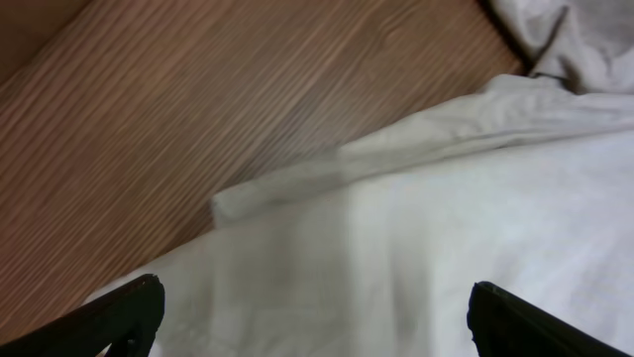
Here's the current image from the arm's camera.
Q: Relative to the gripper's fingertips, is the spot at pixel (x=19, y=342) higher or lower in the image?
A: Lower
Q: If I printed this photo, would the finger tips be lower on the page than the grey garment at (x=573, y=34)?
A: Yes
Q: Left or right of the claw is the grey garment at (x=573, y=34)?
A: Right
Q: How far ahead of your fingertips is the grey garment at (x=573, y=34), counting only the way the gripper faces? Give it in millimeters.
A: 180 mm
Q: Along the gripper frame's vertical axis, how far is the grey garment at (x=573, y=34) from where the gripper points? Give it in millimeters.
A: 65 mm up
